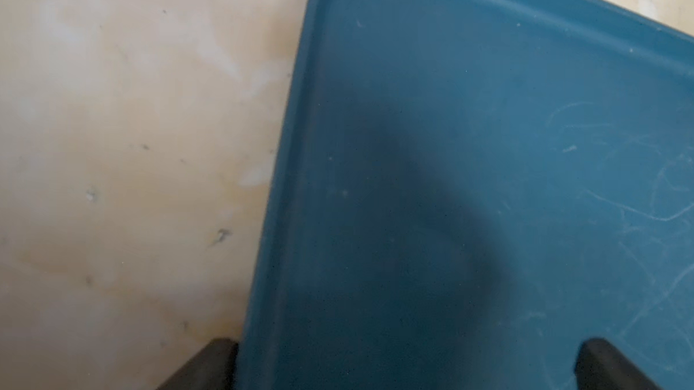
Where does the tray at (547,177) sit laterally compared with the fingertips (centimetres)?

right by 4.9 centimetres

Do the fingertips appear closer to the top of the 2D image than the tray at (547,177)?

no

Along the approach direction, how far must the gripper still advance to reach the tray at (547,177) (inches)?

about 2.1 inches

